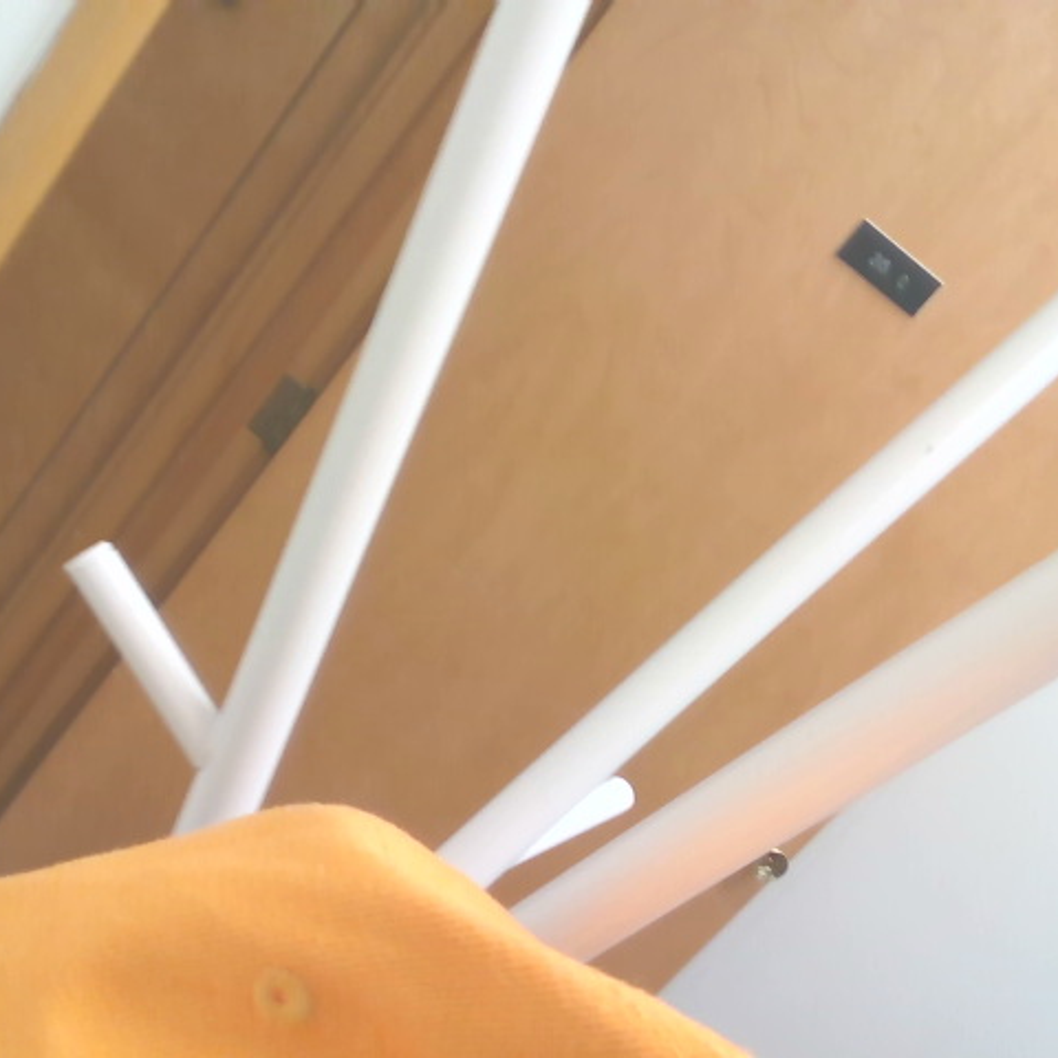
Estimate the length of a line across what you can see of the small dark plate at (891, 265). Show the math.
Physical size ≈ 12.1 cm
Edges: (849, 234), (926, 300)
Size in pixels = √((926 − 849)² + (300 − 234)²) = 101 px
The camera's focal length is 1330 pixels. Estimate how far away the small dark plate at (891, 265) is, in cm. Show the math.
Distance from the camera = focal length × physical size ÷ size in pixels = 1330 × 12.1 ÷ 101 = 159.3 cm
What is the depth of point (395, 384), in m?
0.32
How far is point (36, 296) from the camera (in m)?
1.58
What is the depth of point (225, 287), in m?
1.55
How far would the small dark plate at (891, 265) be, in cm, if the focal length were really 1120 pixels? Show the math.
Distance from the camera = focal length × physical size ÷ size in pixels = 1120 × 12.1 ÷ 101 = 134.2 cm
